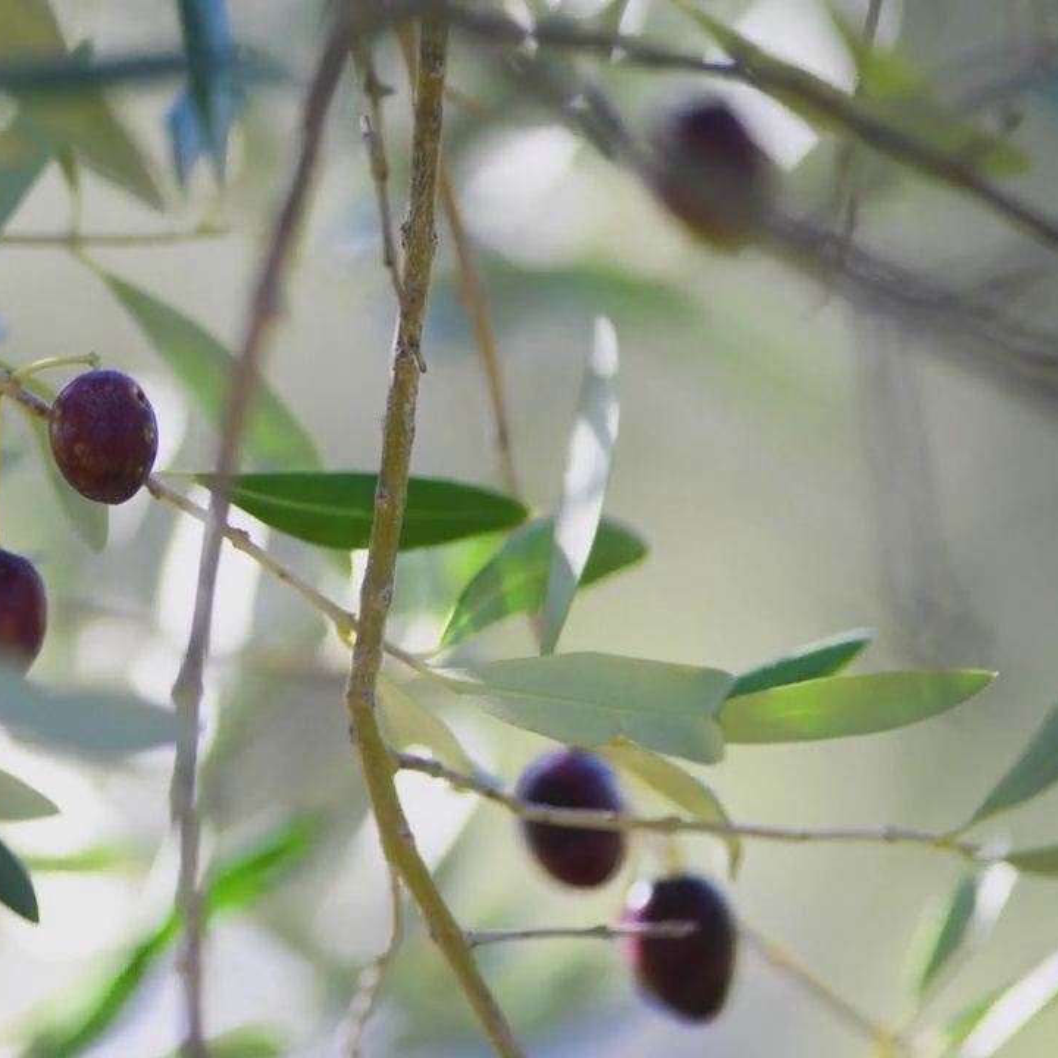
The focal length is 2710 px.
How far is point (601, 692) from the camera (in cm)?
32.5
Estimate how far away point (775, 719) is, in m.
0.341
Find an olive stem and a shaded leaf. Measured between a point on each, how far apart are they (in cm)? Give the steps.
Olive stem: pixel (387, 542), depth ~ 29.0 cm
Shaded leaf: pixel (11, 694), depth ~ 25.8 cm
Difference across the image ~ 4.1 cm
Depth difference = 29.0 - 25.8 = 3.2 cm
Straight-line distance = sqrt(difference across the image**2 + depth difference**2) = sqrt(4.1**2 + 3.2**2) = 5.2 cm
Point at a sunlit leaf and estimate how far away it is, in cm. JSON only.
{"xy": [354, 509], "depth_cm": 35.5}
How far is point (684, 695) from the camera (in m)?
0.321
